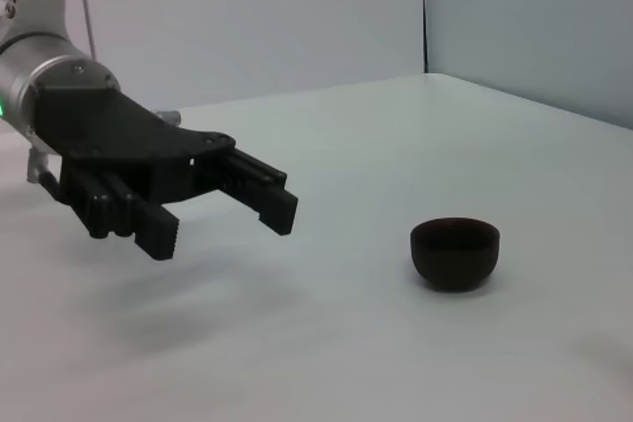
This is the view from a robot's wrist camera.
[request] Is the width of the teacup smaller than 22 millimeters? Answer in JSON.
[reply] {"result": false}
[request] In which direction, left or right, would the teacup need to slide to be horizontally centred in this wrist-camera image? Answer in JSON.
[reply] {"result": "left"}
